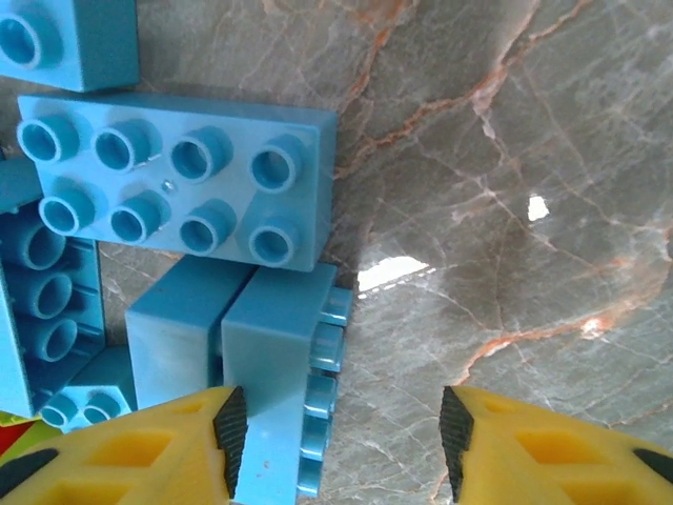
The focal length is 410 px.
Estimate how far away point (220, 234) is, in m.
0.084
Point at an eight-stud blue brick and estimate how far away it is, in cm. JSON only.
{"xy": [53, 334], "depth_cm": 11.5}
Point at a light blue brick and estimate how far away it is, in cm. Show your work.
Location: (174, 321)
Edges: (126, 317), (220, 343)
Size in the image = √((220 - 126)² + (343 - 317)²) = 98 px
Actual size ≈ 2.1 cm
Distance = focal length × actual size / size in the image = 410 × 2.1 / 98 = 8.8 cm
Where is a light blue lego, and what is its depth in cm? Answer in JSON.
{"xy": [281, 341], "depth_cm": 8.4}
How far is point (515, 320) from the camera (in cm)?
10.8
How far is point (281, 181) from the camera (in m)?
0.081
